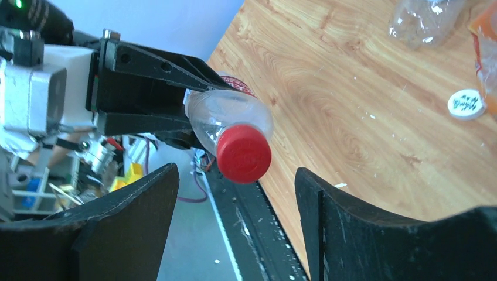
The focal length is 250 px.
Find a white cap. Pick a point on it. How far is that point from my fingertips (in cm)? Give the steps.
Where the fingertips would meet: at (235, 169), depth: about 14.9 cm
White cap: at (466, 106), depth: about 25.3 cm
Ahead = object depth - fingertip depth = 25.3 - 14.9 = 10.4 cm
Right of the fingertips: about 23.0 cm
Down from the fingertips: about -5.1 cm
Distance = sqrt(ahead^2 + right^2 + down^2) = sqrt(10.4^2 + 23.0^2 + (-5.1)^2) = 25.8 cm
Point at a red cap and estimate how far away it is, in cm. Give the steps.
Position in the image: (242, 150)
Opposite edges: (243, 124), (243, 182)
Span in the image = 182 - 124 = 58 px
Actual span: about 3.3 cm
Depth = focal length * actual span / span in the image = 250 * 3.3 / 58 = 14.2 cm
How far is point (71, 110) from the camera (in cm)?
19.7
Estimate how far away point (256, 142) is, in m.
0.138
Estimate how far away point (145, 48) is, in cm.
21.0
